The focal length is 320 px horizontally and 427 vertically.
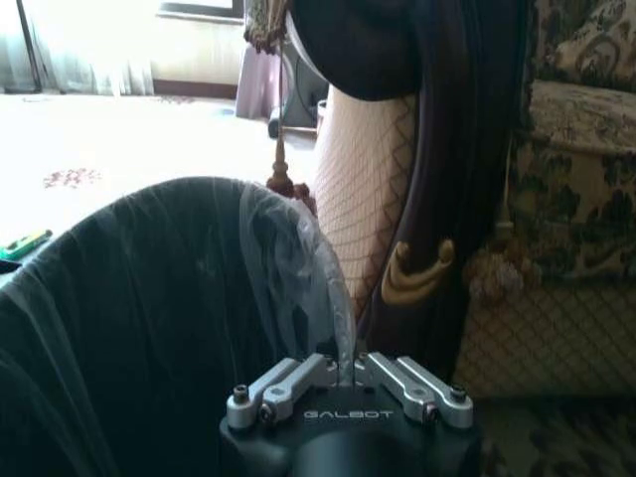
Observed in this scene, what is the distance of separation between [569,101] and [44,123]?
2429 millimetres

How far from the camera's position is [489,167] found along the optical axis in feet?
1.424

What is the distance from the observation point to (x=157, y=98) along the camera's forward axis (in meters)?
2.563

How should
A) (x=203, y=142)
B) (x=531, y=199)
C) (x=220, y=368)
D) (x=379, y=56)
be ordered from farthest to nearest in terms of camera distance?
(x=203, y=142) > (x=531, y=199) > (x=379, y=56) > (x=220, y=368)

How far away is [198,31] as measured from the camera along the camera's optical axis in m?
2.654

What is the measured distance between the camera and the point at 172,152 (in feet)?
5.414

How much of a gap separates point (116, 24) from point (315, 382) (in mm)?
3117

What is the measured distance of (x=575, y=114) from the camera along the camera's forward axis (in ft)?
1.481

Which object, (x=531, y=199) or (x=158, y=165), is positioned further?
(x=158, y=165)

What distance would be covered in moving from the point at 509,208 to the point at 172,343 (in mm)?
435

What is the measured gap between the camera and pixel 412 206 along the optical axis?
45.1cm

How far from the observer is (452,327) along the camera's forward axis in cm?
53.5

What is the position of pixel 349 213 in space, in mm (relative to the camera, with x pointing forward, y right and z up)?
(644, 56, 48)

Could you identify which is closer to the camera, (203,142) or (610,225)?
(610,225)

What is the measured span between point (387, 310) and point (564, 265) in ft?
0.830

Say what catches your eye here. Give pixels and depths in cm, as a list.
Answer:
- liner (298,269): 21.4 cm

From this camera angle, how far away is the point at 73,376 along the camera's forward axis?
0.658 feet

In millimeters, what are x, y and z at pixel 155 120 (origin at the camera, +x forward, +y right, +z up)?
(2084, -1072, 605)
